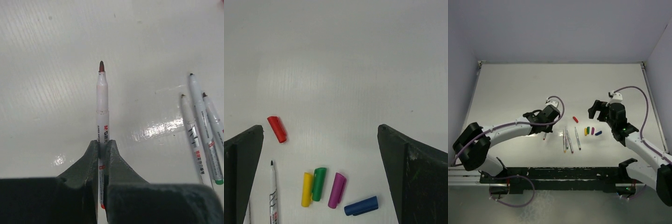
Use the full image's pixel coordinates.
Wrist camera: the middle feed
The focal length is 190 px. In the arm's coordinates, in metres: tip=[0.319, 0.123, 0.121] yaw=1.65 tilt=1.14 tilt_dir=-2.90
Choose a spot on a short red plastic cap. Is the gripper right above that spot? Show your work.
Short red plastic cap: at (278, 128)
Spot straight below the gripper: (349, 137)
Gap right in the image: about -0.099 m
Gap up in the image: about 0.015 m
Image right, in the arm's axes = (cos(yaw), sin(yaw)) = (cos(1.65), sin(1.65)) = (-0.079, 0.997)
Image up, in the arm's axes = (-sin(yaw), cos(yaw)) = (-0.997, -0.079)
Move = gap right * image right + gap up * image up = -0.099 * (-0.079, 0.997) + 0.015 * (-0.997, -0.079) = (-0.007, -0.100) m
Goal = tip + move = (0.319, 0.123) + (-0.007, -0.100) = (0.312, 0.023) m
Length of the move = sqrt((-0.007)^2 + (-0.100)^2) = 0.100 m
Lined up (within 0.02 m)? 0.100 >= 0.02, so no
